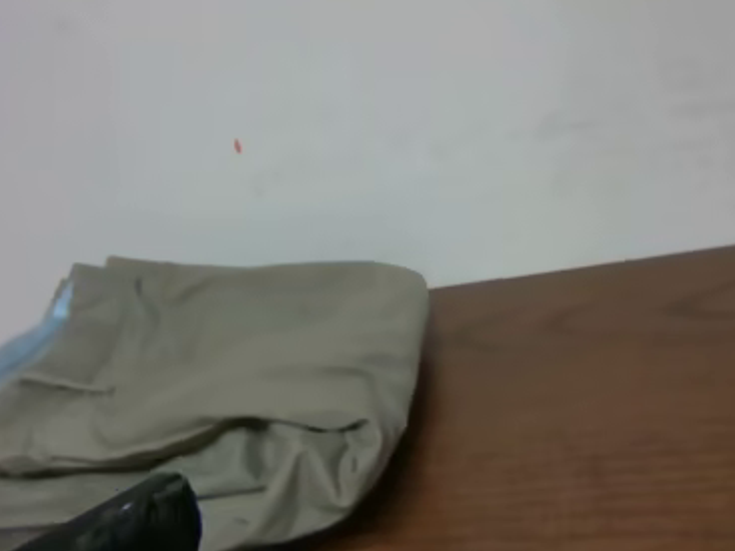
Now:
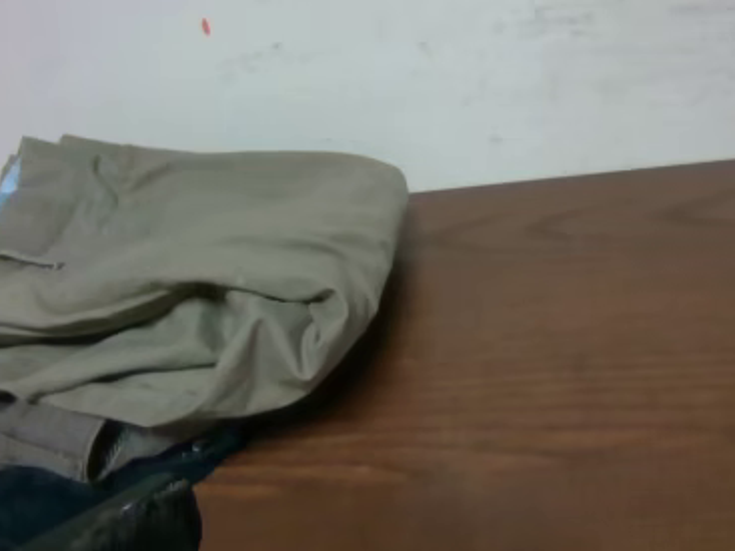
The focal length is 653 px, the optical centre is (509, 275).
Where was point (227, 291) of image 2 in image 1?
[269, 423]
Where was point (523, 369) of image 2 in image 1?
[544, 475]
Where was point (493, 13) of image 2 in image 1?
[503, 123]
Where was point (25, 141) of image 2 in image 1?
[75, 267]
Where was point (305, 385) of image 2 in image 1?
[343, 510]
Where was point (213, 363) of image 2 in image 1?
[258, 490]
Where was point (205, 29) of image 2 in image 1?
[236, 148]
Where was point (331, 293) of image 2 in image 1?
[365, 422]
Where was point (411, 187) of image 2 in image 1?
[431, 286]
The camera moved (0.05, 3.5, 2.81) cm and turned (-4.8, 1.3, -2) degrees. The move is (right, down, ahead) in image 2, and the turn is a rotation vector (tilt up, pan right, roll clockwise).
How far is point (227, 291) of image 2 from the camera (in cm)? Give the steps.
Same point in image 1: (269, 423)
Lens distortion: small
Without the rotation = (269, 423) rotated by (4.8, -1.3, 2) degrees = (252, 359)
Shift in y = 359 − 291 = 68 px
Pixels from centre = 359 − 275 = 84 px
Depth = (focal length × move down − pixels from centre × move ahead) ÷ shift = (653 × 3.5 − 84 × 2.81) ÷ 68 = (2285.5 − 236.04) ÷ 68 = 2049.46 ÷ 68 = 30.1 cm
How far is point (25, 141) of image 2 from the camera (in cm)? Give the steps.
Same point in image 1: (75, 267)
Lens distortion: too large to triangulate
Depth by eye ≈ 44.7 cm
